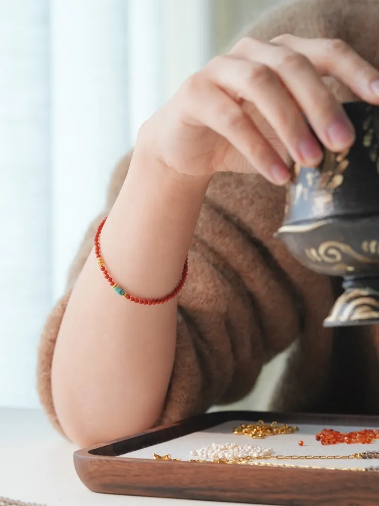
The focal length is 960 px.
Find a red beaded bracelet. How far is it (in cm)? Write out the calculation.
Location: (123, 291)
Endpoints: (94, 253), (173, 297)
Size in the image = √((173 − 94)² + (297 − 253)²) = 90 px
True size ≈ 6.3 cm
Depth = focal length × true size / size in the image = 960 × 6.3 / 90 = 67.2 cm
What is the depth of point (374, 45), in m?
0.759
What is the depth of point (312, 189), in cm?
48.7
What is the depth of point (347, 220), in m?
0.474
